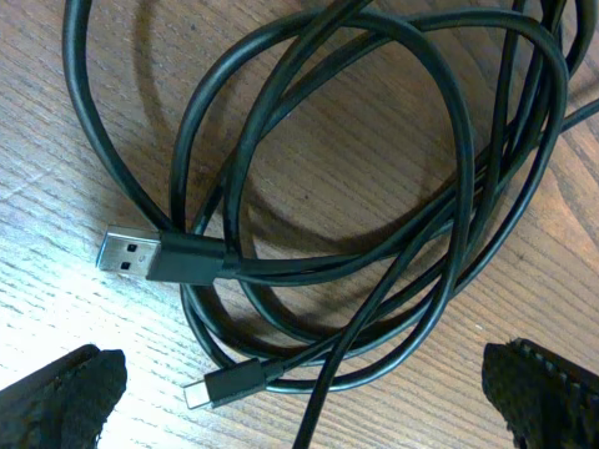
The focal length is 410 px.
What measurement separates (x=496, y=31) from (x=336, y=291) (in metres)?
0.113

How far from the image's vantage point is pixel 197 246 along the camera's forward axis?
0.366 feet

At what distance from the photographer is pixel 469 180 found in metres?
0.138

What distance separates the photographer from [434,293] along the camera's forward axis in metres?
0.151

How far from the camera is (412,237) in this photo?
0.151m

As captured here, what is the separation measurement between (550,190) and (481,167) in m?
0.043

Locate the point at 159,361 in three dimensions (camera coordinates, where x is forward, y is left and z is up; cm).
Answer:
(14.1, 4.9, -4.8)

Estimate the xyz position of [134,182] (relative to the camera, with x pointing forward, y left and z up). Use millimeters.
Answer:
(118, 48, 12)

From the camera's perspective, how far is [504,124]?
0.484 feet

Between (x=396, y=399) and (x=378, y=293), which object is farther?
(x=396, y=399)

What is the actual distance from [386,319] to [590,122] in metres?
0.121

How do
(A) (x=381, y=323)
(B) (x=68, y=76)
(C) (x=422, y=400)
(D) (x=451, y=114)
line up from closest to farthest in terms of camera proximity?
1. (B) (x=68, y=76)
2. (D) (x=451, y=114)
3. (A) (x=381, y=323)
4. (C) (x=422, y=400)

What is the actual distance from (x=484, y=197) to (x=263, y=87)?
0.305ft

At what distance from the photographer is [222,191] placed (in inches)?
5.15

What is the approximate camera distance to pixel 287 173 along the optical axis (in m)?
0.138

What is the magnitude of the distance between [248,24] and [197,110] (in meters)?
0.032

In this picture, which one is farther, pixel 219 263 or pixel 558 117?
pixel 558 117

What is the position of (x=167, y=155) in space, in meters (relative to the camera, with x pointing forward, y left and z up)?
(0.127, 0.041, 0.022)

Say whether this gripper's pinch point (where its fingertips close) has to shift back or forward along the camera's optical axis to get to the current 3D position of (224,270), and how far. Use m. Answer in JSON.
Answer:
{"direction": "forward", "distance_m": 0.023}

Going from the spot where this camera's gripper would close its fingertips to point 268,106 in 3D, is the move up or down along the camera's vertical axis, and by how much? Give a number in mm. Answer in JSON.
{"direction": "up", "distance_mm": 66}

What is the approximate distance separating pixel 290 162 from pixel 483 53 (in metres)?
0.084

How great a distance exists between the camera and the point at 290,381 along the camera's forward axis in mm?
146

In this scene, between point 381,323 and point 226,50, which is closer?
point 226,50

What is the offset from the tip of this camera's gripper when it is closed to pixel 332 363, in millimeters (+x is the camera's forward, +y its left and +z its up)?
(37, -11, -12)

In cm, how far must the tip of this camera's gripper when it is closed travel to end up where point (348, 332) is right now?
4.5

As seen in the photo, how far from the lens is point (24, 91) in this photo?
0.369ft

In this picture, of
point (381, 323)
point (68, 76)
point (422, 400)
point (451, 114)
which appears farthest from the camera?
point (422, 400)
